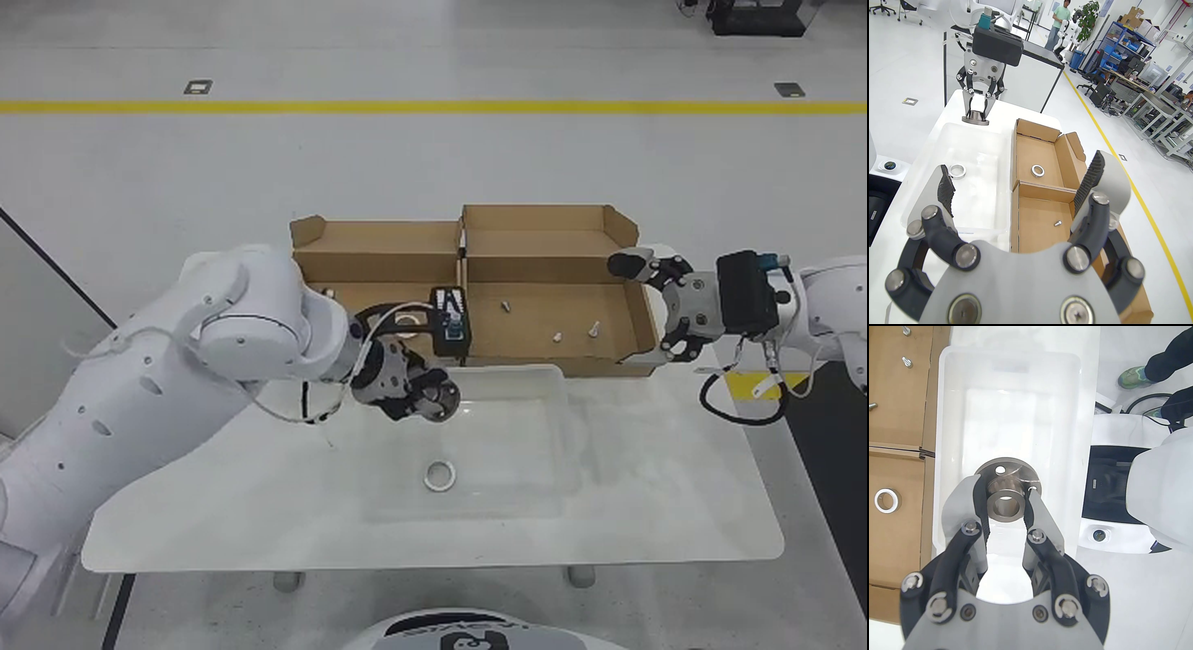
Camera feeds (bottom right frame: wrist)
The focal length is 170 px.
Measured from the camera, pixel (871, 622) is 12.3 in away.
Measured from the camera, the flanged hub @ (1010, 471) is 4.9 in away.
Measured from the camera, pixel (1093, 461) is 28.8 in away.
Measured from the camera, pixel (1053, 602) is 2.4 in away.
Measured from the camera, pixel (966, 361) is 9.6 in away.
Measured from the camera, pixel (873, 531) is 11.9 in away.
